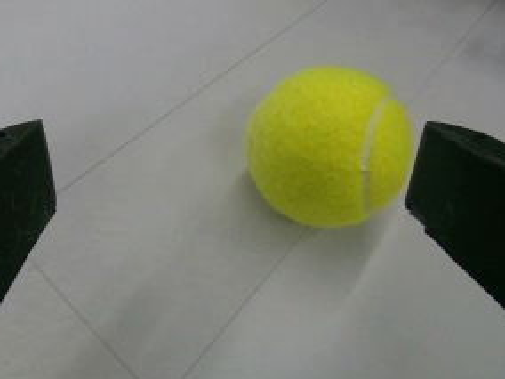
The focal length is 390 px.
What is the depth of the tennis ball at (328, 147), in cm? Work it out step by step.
Real size: about 6.1 cm
Endpoints: (246, 147), (409, 147)
Apparent size = 409 - 246 = 163 px
Depth = focal length * real size / apparent size = 390 * 6.1 / 163 = 14.6 cm
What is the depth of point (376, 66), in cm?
25.0
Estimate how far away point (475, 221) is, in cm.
7.6
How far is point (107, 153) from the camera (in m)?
0.19
